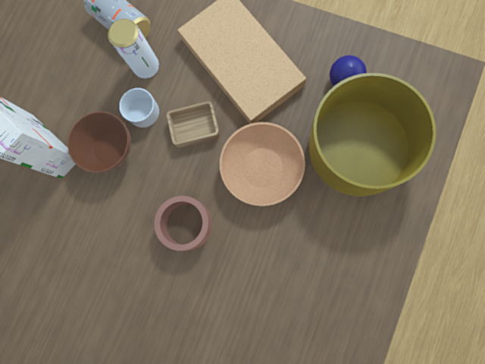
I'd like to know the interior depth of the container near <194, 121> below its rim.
2.4 centimetres
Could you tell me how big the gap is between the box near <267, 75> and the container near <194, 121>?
3.5 centimetres
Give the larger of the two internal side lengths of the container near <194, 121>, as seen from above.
7.9 centimetres
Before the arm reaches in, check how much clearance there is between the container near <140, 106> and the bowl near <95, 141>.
0.9 centimetres
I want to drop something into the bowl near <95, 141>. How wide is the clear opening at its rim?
10.9 centimetres
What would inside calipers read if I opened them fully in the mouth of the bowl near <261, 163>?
14.4 centimetres
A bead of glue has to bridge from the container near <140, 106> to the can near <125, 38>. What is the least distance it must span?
3.6 centimetres
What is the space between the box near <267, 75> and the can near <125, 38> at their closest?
6.3 centimetres
